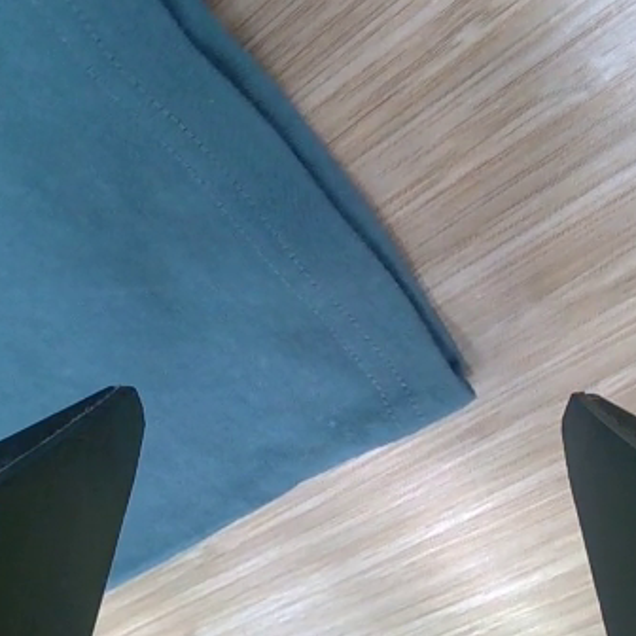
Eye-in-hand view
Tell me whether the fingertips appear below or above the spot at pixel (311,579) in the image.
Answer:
above
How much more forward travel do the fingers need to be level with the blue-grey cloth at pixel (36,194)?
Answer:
~46 mm
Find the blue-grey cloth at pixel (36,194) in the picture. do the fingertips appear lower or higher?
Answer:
lower
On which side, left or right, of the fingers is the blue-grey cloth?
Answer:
left
